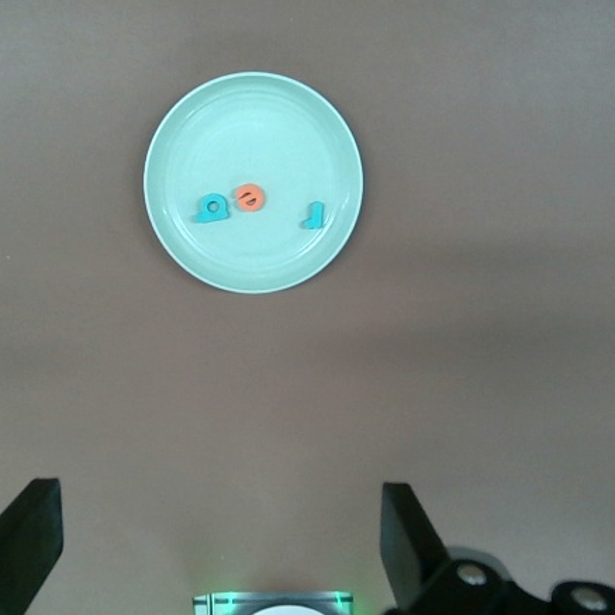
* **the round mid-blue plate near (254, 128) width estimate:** 7.7 inches
